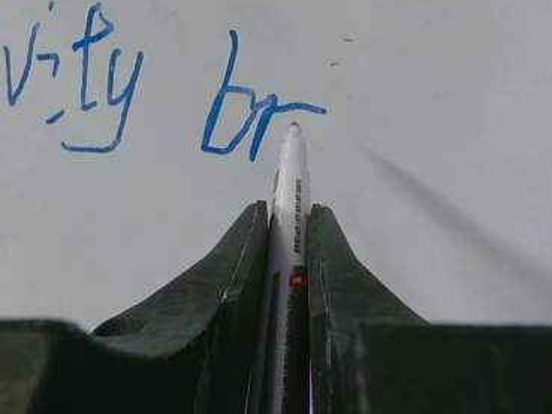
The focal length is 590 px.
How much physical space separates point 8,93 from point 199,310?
216 mm

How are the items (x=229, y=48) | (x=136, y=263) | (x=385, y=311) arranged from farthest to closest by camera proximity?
1. (x=136, y=263)
2. (x=229, y=48)
3. (x=385, y=311)

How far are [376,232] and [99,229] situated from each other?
12.5 cm

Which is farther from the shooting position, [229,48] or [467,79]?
[229,48]

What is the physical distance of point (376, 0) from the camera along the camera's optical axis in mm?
205

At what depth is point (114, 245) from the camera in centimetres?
27.4

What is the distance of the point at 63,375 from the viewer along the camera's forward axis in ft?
0.13

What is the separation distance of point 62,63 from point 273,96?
0.309 ft

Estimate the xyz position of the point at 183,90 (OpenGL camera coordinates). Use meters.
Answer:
(-0.037, 0.047, -0.239)

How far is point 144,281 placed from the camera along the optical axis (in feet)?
0.90

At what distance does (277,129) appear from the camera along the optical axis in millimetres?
233

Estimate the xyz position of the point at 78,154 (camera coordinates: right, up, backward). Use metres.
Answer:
(-0.087, 0.023, -0.264)

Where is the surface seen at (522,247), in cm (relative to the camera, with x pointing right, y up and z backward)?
(9.3, -1.5, -22.0)

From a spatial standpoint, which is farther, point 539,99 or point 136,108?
point 136,108

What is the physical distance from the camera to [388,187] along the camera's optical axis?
22.7 cm

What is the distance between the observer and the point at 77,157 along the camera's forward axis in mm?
265

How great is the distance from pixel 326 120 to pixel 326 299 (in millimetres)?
143

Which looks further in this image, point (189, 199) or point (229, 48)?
point (189, 199)

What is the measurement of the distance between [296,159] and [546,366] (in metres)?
0.13

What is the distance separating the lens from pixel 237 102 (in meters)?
0.23

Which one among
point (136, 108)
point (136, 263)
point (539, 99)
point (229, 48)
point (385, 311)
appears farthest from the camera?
point (136, 263)

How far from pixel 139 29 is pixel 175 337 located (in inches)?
7.32

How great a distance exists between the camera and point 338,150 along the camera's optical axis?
0.23m
